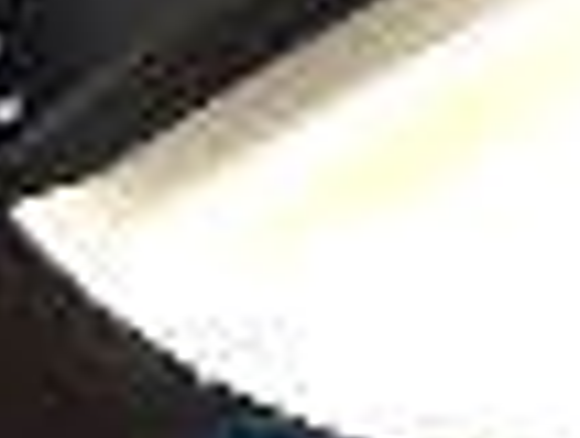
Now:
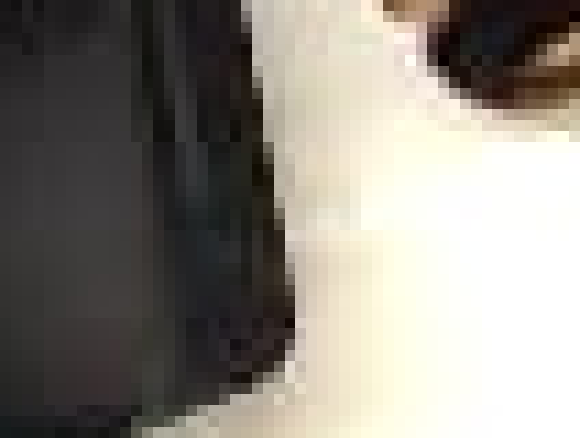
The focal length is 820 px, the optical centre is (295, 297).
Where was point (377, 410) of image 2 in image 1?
out of view
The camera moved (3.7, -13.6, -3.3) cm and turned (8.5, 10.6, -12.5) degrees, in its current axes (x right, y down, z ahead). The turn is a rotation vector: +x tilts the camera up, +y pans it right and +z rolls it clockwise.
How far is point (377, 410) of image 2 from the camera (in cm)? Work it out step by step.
Same point in image 1: out of view, so can't triangulate
Depth ≈ 39.1 cm
